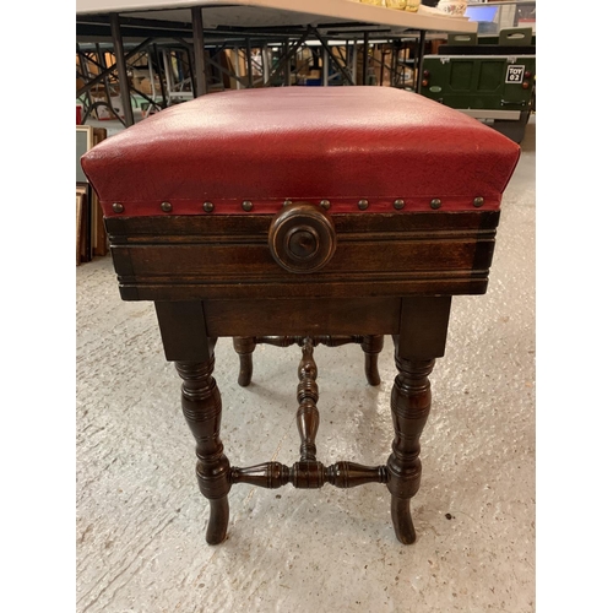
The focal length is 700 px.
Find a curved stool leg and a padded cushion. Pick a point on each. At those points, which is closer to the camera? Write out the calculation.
Curved stool leg: pixel (207, 440), depth: about 81.4 cm
Padded cushion: pixel (303, 153), depth: about 61.3 cm
Comparison: 61.3 < 81.4
Closer to the camera: padded cushion
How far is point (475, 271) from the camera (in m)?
0.668
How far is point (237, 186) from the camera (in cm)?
62.7
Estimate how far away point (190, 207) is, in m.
0.638
